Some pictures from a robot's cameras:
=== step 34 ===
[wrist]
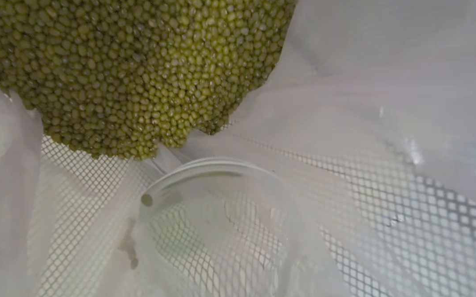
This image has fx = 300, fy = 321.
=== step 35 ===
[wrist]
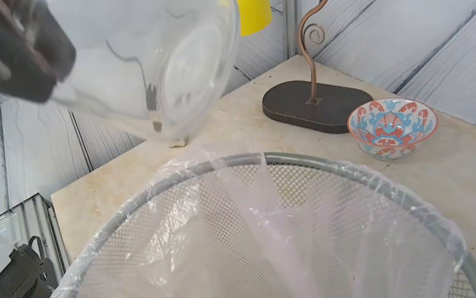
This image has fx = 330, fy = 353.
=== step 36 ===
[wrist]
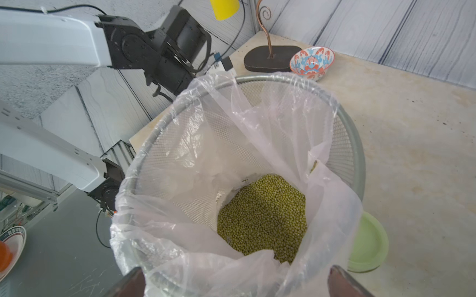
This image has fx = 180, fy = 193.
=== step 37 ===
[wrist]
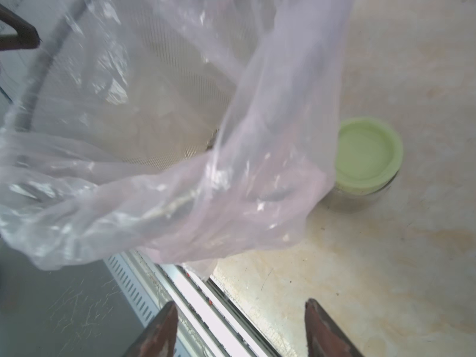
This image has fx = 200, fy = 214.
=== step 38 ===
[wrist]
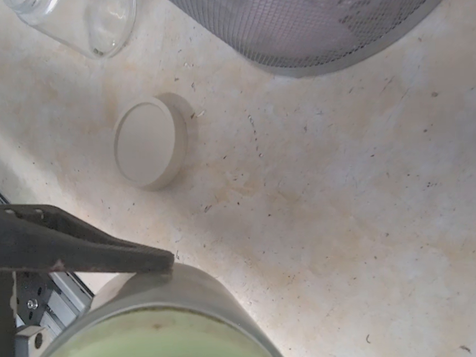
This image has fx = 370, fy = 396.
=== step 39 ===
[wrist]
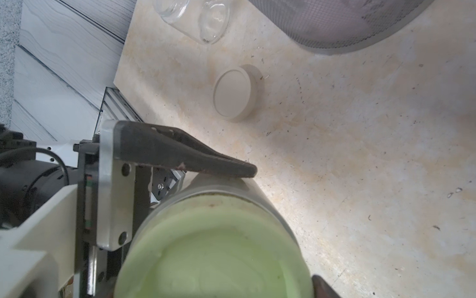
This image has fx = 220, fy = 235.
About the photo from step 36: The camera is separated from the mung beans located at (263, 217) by 35.3 cm.
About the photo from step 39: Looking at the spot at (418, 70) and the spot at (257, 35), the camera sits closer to the spot at (418, 70).
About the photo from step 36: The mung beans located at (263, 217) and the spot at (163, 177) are 21.4 cm apart.
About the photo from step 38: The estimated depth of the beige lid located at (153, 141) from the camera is 34.7 cm.
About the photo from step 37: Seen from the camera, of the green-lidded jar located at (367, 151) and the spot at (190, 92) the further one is the spot at (190, 92).
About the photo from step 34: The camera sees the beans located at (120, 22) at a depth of 16.8 cm.
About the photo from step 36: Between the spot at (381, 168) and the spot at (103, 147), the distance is 83.7 cm.
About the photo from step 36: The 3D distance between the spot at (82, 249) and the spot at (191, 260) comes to 53.2 cm.
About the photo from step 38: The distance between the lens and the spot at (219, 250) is 32.0 cm.
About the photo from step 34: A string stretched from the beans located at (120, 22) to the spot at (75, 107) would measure 5.8 cm.
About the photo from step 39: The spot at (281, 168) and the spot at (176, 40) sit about 34.5 cm from each other.
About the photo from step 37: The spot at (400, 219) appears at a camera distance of 25.8 cm.
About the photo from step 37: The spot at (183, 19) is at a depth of 20.4 cm.
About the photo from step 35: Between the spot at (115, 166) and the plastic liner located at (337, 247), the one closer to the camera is the plastic liner located at (337, 247).
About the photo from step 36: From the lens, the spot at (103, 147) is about 66.4 cm away.
